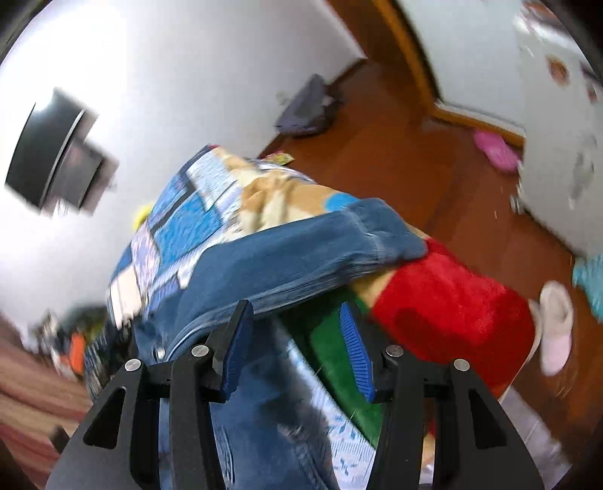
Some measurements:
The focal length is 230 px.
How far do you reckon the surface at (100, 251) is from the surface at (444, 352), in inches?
The distance is about 73.0 in.
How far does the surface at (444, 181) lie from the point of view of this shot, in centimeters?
71.1 cm.
